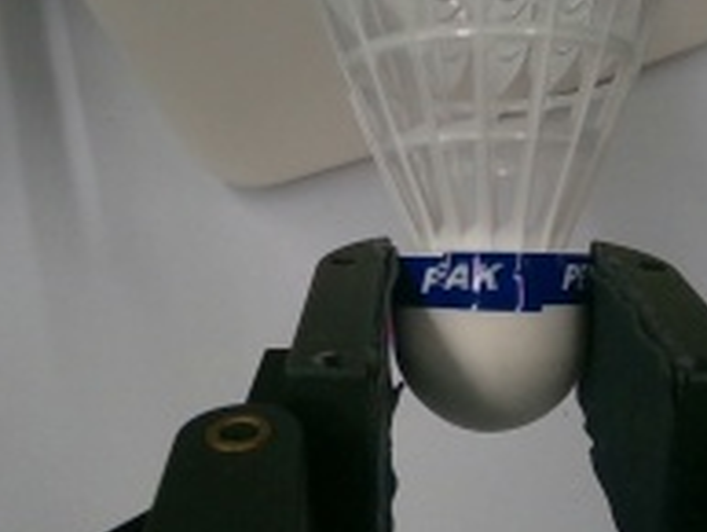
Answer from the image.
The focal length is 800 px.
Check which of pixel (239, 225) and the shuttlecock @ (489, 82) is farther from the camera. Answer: Farther: pixel (239, 225)
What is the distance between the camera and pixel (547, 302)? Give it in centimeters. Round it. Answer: 9 centimeters.
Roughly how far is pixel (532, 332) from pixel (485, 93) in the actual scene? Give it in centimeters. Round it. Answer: Estimated: 3 centimeters.
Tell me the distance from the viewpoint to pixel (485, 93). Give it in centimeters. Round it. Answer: Roughly 8 centimeters from the viewpoint.
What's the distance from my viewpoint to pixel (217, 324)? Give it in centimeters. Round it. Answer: Depth: 31 centimeters.
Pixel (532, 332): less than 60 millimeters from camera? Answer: No.
